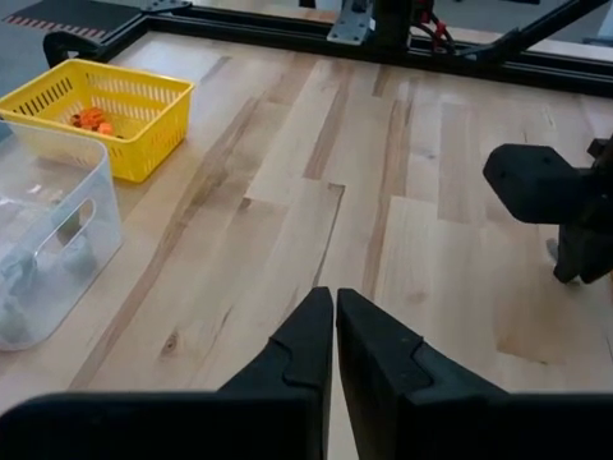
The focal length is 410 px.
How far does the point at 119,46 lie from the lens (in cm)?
57.3

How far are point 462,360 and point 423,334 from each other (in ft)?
0.100

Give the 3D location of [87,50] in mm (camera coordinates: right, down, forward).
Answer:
(-284, -232, 527)

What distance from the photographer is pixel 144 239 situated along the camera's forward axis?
0.339 meters

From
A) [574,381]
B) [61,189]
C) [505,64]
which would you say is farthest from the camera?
[505,64]

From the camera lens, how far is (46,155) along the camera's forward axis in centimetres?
36.7

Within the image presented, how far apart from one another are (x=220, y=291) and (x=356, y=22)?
49.2 cm

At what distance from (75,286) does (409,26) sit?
1.714 ft

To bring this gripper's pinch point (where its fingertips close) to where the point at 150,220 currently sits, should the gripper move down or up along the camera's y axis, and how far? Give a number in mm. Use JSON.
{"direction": "up", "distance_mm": 28}

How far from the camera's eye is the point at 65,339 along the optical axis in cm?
27.3

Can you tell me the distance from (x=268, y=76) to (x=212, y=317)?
0.369 m

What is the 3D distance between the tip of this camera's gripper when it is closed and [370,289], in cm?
21.2

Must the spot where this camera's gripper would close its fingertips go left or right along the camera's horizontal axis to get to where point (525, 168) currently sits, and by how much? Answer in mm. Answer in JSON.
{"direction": "right", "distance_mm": 125}

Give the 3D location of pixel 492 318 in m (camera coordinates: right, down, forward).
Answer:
(0.135, 0.065, 0.303)

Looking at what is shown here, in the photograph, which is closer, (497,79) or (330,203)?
(330,203)

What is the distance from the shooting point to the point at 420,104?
0.515 metres

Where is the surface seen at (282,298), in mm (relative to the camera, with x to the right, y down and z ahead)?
(-18, 51, 306)

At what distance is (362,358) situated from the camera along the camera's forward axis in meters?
0.078

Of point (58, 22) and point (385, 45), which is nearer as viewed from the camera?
point (385, 45)

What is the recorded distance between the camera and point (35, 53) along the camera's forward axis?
97.74 inches

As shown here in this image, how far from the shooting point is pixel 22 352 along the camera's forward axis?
265 millimetres

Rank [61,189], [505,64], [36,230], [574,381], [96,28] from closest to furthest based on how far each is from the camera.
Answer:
[36,230] < [574,381] < [61,189] < [505,64] < [96,28]

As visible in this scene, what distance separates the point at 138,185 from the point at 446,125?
13.51 inches

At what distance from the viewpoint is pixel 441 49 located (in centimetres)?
58.1

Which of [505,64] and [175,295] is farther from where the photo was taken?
[505,64]

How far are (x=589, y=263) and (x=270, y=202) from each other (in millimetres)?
256

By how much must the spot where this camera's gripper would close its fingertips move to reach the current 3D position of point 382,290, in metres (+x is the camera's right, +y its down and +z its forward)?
(0.050, 0.026, 0.206)
